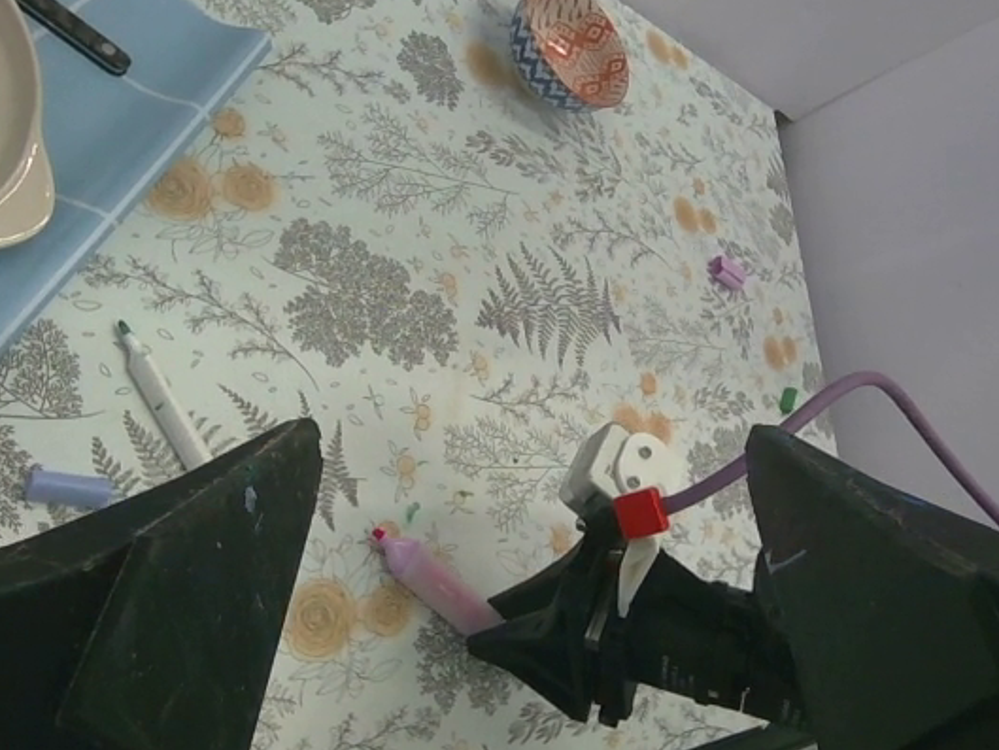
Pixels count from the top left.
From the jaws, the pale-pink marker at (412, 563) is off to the left as seen in the photo.
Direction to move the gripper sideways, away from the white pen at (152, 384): right.
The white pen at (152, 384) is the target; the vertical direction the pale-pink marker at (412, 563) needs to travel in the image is up.
